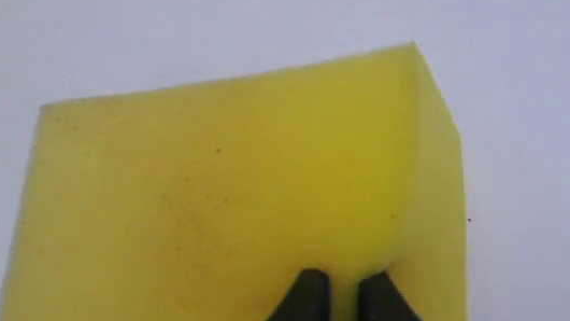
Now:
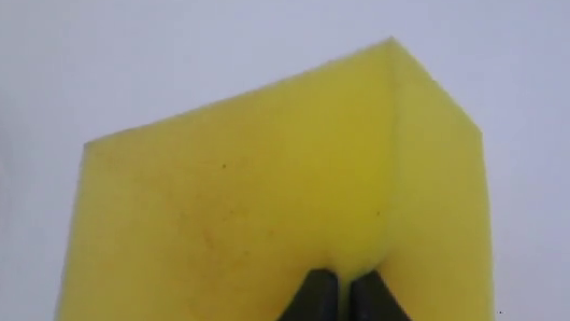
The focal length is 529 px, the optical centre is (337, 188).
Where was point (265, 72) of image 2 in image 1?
out of view
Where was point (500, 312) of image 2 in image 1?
[472, 218]
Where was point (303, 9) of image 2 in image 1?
out of view
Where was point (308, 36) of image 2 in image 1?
out of view
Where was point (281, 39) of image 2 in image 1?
out of view
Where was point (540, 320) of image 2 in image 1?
[521, 221]
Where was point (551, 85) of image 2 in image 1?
out of view
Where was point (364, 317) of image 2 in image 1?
on the gripper
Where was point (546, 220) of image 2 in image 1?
[521, 99]
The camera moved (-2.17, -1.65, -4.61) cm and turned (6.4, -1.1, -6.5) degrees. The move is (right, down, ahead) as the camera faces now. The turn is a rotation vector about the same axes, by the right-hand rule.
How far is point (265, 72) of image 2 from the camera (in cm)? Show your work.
Same point in image 1: out of view, so can't triangulate
Depth ~ 32.1 cm
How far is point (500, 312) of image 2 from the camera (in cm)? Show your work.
Same point in image 1: (472, 218)
Lens distortion: small
Corrected for the turn = (472, 218) rotated by (-6.4, 1.1, 6.5) degrees = (477, 294)
Parallax in x = 477 - 500 = -23 px
Pixels from centre = 477 - 337 = 140 px
Depth = (focal length * move right - pixels from centre * move ahead) / parallax = (529 * (-2.17) - 140 * (-4.61)) / (-23) = (-1147.93 - (-645.4)) / (-23) = -502.53 / (-23) = 21.8 cm
